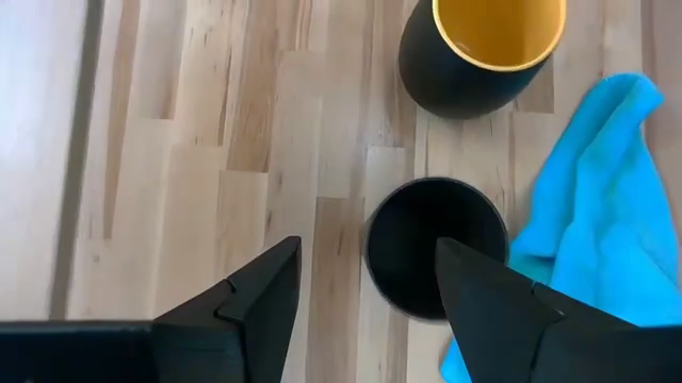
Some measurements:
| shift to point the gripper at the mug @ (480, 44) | Right by 0.106 m, then up by 0.076 m. |
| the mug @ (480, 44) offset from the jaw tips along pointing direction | 0.225 m. |
